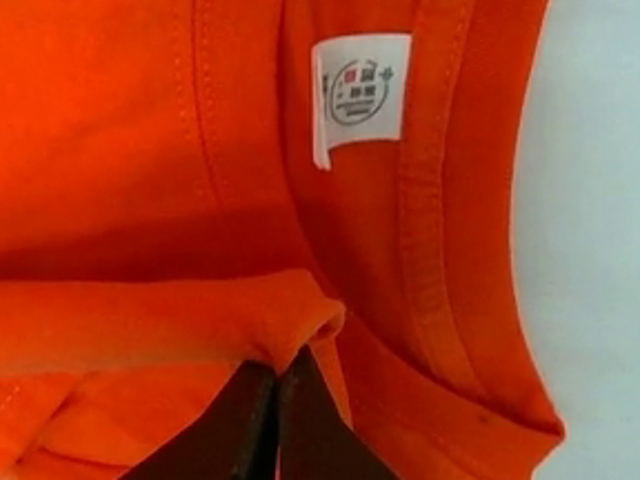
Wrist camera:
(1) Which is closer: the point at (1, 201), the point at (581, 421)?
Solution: The point at (1, 201).
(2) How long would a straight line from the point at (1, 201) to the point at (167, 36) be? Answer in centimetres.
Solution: 6.4 cm.
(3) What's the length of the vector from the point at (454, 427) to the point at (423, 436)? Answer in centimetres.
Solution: 0.9 cm.
